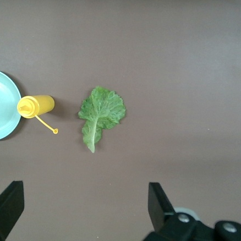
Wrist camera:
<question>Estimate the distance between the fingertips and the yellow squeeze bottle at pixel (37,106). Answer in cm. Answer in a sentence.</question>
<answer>The gap from the gripper tips to the yellow squeeze bottle at pixel (37,106) is around 32.3 centimeters.</answer>
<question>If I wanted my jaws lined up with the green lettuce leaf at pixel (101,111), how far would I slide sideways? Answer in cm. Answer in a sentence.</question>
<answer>Taken left-right from the claw, the green lettuce leaf at pixel (101,111) is located 1.2 centimeters to the right.</answer>
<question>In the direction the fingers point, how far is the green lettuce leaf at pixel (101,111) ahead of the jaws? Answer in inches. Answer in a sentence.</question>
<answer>In the pointing direction, the distance still to close between the jaws and the green lettuce leaf at pixel (101,111) is 16.2 inches.</answer>
